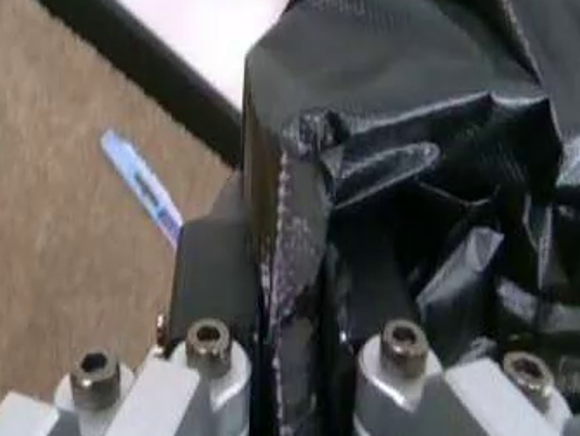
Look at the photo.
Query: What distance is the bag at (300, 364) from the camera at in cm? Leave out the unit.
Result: 9.9
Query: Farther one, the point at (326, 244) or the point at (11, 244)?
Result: point at (11, 244)
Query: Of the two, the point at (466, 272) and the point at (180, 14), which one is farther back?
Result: point at (180, 14)
